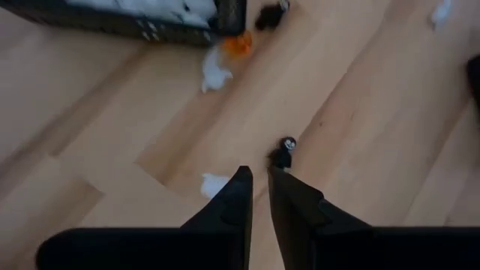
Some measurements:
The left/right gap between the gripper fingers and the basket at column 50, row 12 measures 118 millimetres left.
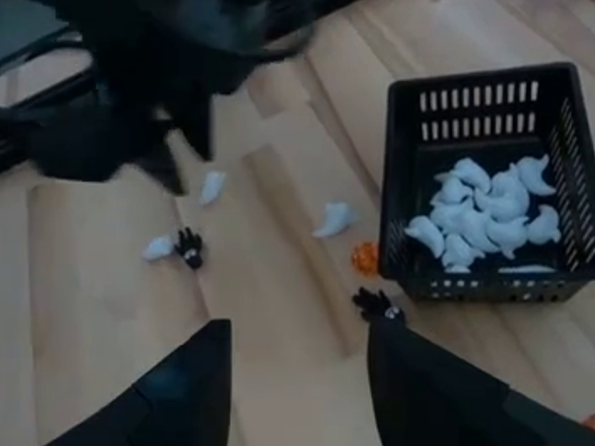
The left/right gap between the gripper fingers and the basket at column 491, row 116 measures 156 millimetres right.
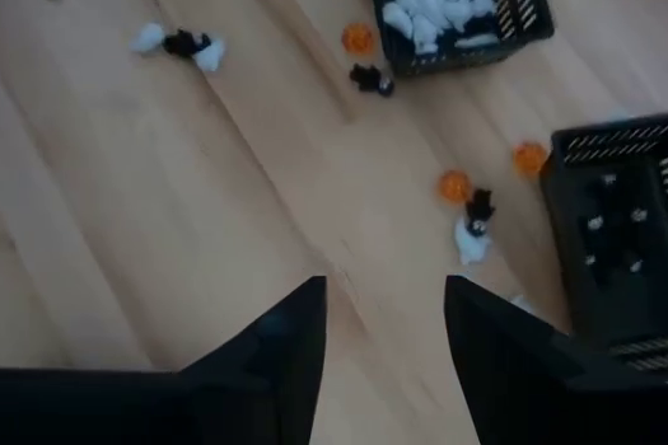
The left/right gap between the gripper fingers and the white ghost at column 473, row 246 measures 78 millimetres right.
